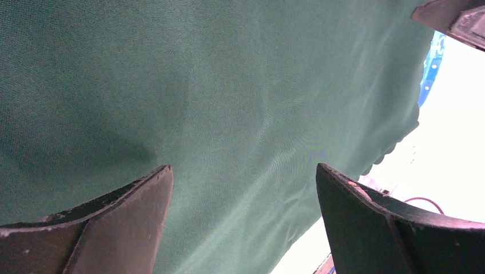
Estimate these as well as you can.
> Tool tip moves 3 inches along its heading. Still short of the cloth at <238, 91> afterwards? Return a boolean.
False
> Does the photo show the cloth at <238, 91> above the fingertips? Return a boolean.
True
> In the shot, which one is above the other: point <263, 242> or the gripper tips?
The gripper tips
